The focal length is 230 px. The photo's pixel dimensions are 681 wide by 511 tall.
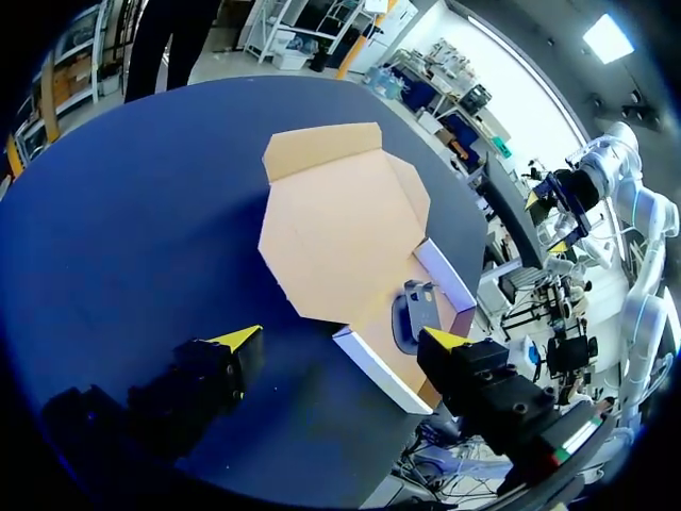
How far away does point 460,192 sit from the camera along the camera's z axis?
1.931ft

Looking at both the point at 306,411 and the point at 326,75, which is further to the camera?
the point at 326,75

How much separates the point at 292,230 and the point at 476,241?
498 mm

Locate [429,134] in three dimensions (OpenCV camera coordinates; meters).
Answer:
(1.487, -1.979, 3.283)

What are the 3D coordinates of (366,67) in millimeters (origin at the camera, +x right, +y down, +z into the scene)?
(464, -3517, 3258)

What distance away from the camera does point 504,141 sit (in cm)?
312.7

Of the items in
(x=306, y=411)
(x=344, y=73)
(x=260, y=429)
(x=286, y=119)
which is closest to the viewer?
(x=260, y=429)

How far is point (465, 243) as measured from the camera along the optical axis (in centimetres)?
45.6

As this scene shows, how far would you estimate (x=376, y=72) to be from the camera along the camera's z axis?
276.0 cm

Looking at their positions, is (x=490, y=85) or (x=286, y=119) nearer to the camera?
(x=286, y=119)

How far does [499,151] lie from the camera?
3.10 m

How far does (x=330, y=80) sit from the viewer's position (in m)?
0.55

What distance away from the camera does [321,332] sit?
8.49 inches

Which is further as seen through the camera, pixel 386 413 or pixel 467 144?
pixel 467 144

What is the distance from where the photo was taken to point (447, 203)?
494 mm

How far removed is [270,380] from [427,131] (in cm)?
414.5

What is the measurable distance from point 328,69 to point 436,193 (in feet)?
12.01

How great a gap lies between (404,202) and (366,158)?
80 millimetres

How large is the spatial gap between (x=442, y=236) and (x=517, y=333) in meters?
2.74

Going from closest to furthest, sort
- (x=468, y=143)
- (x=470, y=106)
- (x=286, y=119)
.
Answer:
(x=286, y=119), (x=470, y=106), (x=468, y=143)

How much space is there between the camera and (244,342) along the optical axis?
85mm

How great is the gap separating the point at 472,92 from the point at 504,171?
8.312ft

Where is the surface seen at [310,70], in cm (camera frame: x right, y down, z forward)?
(-46.4, -257.9, 245.0)
